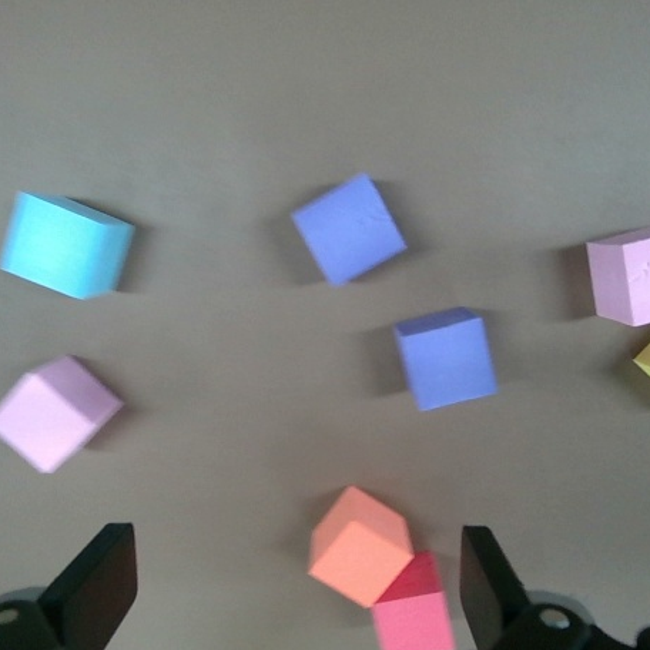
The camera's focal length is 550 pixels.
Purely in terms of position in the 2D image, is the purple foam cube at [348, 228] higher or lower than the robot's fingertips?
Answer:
higher
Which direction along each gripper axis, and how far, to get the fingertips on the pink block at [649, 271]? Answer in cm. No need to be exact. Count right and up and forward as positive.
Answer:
[24, 10, 24]
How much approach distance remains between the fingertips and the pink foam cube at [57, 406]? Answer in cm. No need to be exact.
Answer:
26
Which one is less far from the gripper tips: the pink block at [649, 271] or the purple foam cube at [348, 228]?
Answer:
purple foam cube
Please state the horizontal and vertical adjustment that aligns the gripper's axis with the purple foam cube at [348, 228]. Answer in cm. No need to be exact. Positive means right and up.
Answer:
[2, 13]
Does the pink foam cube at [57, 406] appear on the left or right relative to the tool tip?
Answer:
left
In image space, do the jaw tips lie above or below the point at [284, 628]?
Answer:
above
